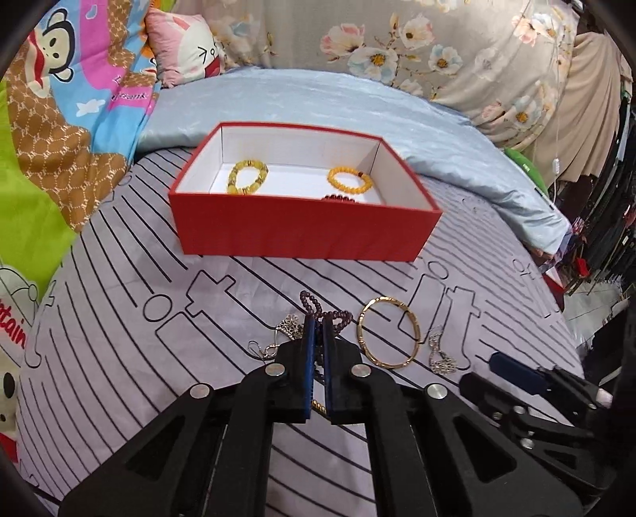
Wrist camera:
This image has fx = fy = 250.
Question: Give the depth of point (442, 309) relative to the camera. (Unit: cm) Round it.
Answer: 21

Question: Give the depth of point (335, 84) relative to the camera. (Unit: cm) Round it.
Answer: 78

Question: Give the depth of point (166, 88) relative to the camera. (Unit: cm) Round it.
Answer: 54

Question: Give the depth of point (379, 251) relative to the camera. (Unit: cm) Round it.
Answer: 22

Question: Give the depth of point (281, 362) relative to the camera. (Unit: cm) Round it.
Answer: 8

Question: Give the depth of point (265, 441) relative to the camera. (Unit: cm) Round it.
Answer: 5

